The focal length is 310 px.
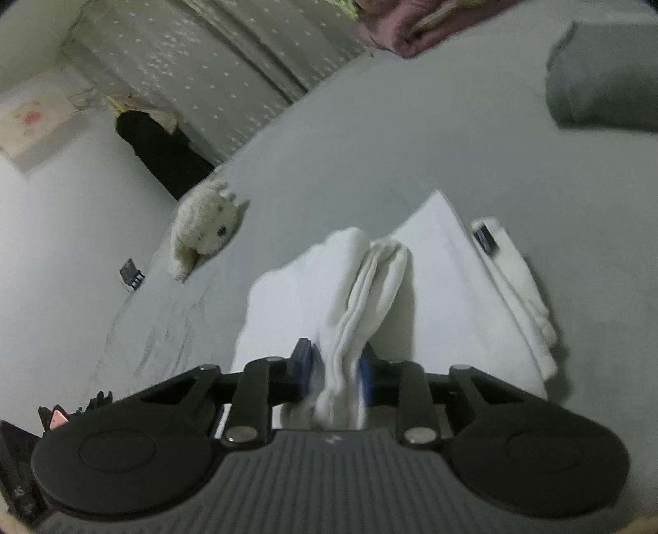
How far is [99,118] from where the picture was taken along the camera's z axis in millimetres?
1884

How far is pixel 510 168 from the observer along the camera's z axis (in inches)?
8.31

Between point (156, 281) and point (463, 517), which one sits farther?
point (156, 281)

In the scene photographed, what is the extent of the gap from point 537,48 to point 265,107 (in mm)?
2244

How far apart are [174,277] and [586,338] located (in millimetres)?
799

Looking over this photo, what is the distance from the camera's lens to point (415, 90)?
439 mm

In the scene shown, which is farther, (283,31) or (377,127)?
(283,31)

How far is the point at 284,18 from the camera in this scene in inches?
63.70

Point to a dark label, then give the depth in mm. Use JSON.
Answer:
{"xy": [485, 240], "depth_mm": 147}

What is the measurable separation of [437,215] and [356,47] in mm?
2283

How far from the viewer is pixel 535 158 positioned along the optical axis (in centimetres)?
19.6

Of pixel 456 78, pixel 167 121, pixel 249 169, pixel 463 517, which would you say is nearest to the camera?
pixel 463 517

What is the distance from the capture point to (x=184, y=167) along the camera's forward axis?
90.88 inches

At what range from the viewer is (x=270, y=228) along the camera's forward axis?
465 mm

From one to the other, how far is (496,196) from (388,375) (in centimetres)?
18.4

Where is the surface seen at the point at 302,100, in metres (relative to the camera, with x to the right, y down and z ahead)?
(-0.127, -0.752, 1.181)

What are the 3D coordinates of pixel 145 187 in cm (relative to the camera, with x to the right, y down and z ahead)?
(-153.2, -70.3, 211.8)

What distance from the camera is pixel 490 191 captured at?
0.213 m
